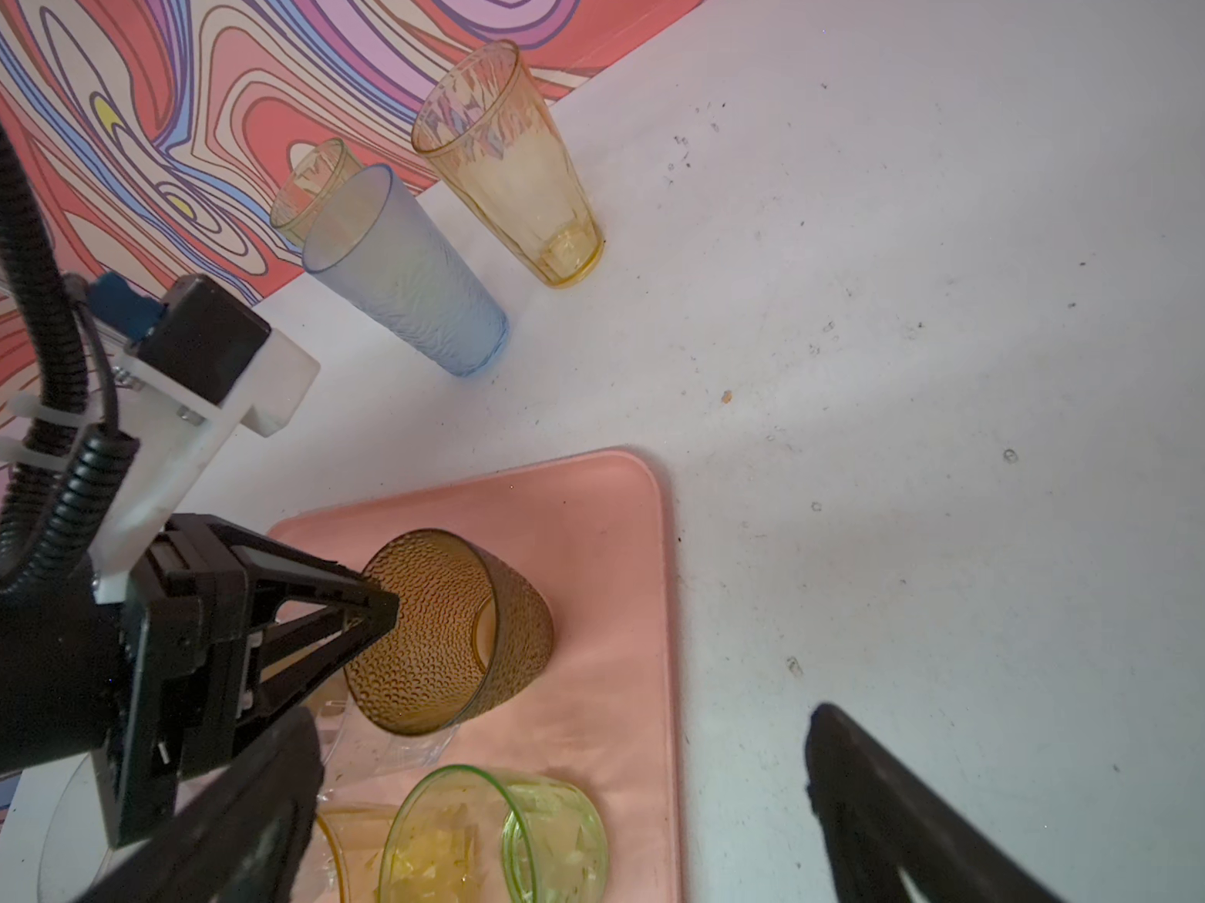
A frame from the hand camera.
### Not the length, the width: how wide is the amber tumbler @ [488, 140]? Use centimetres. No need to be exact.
7 cm.

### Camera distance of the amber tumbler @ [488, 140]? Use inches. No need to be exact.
12 in.

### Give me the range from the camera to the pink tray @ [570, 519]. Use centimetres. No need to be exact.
32 cm.

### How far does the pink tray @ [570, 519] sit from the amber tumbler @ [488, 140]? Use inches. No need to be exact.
8 in.

